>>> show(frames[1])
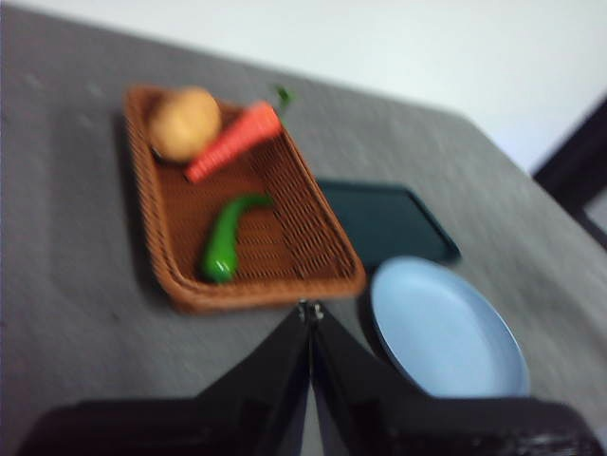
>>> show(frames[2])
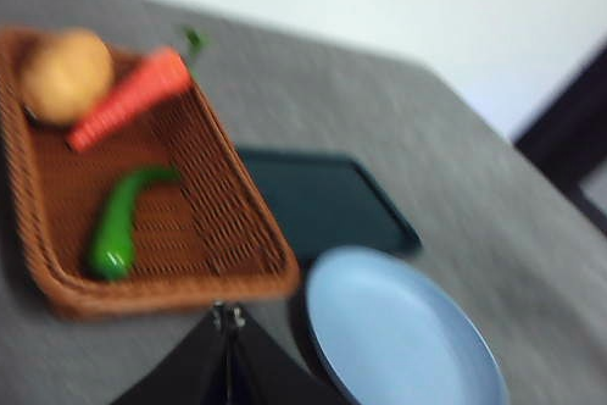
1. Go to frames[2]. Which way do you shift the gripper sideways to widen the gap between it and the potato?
Right.
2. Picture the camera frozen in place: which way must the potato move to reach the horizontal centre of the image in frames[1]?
Right.
